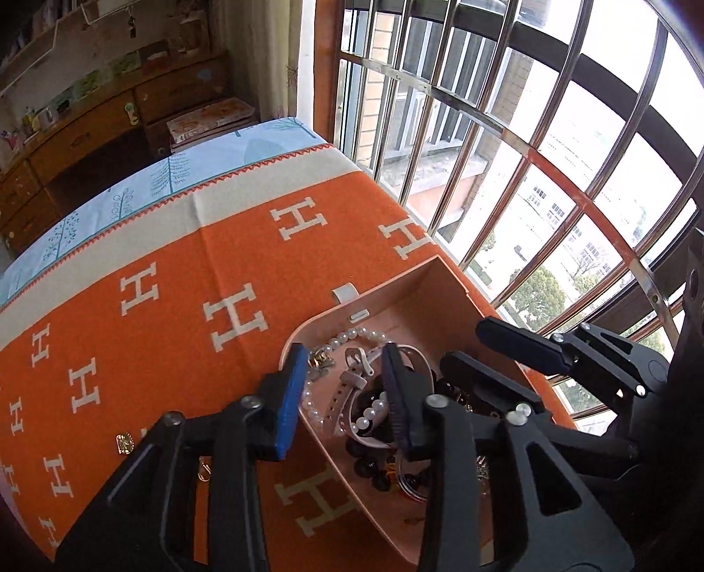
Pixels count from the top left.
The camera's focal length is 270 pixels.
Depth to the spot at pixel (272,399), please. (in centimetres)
8
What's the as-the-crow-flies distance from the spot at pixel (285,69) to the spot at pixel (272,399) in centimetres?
60
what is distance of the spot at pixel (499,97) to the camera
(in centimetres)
33
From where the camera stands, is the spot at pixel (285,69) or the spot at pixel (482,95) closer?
spot at pixel (482,95)
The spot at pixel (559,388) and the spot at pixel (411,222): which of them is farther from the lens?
spot at pixel (559,388)
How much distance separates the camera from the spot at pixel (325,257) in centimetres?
24
